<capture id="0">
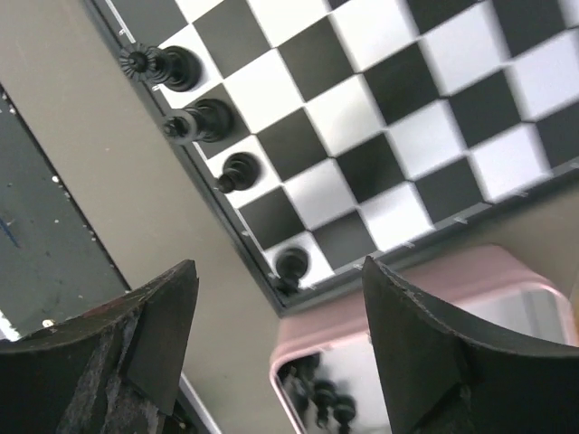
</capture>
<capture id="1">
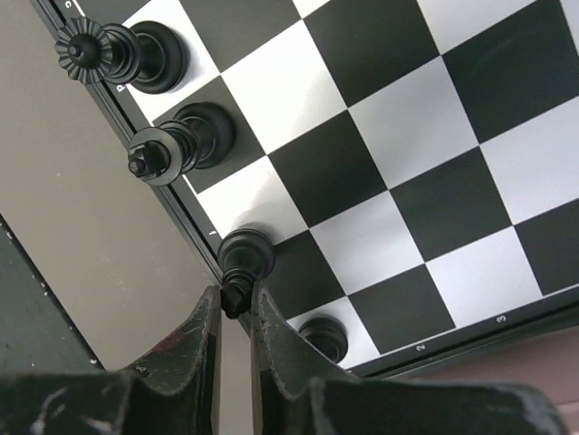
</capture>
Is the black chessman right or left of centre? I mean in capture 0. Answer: left
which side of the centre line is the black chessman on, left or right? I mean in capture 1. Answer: left
